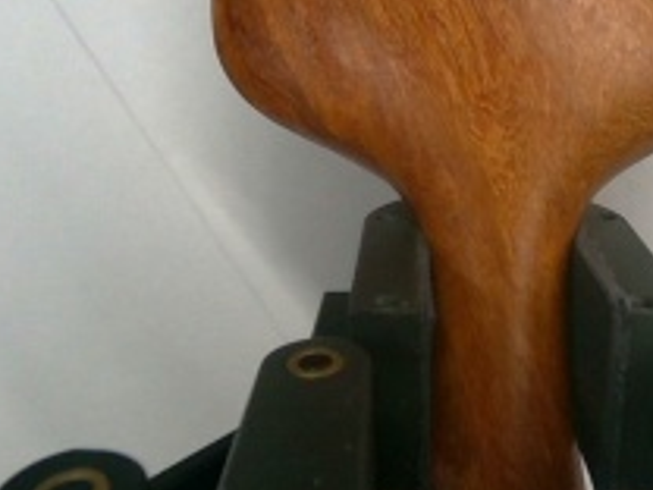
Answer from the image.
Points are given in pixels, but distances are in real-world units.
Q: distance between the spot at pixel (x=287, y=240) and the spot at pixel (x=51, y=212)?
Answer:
6.0cm.
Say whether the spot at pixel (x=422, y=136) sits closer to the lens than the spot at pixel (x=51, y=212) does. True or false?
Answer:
True.
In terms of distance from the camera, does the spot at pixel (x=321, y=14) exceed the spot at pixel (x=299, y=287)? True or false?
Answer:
False.
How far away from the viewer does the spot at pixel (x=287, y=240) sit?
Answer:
16.2cm.
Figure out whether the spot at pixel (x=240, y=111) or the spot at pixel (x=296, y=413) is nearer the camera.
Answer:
The spot at pixel (x=296, y=413).
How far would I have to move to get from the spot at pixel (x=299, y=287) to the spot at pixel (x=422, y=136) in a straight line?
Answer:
8.2cm.
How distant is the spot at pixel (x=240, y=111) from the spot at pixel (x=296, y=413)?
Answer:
12.1cm.
